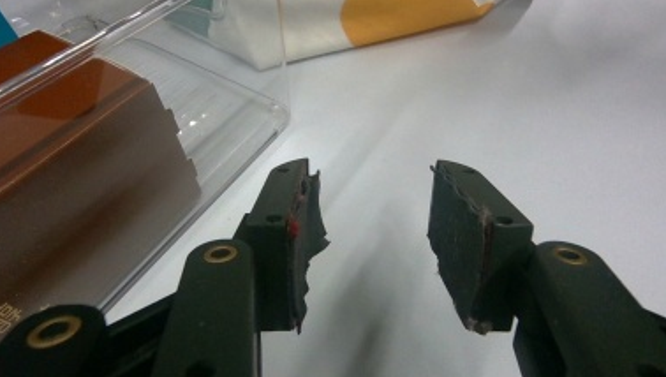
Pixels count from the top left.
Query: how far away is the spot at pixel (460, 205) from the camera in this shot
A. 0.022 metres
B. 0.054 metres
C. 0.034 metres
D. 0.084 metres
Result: D. 0.084 metres
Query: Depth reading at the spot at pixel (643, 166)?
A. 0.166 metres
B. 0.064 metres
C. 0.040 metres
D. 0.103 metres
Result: A. 0.166 metres
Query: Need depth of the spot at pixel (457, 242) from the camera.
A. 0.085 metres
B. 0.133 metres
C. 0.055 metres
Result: A. 0.085 metres
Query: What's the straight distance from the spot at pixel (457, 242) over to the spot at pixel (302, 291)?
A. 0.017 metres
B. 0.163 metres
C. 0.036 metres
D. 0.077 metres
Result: C. 0.036 metres
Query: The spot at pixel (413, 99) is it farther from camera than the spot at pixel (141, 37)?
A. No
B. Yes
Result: B. Yes
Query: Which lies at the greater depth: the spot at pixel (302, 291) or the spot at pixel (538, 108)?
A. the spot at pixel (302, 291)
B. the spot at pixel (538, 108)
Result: B. the spot at pixel (538, 108)
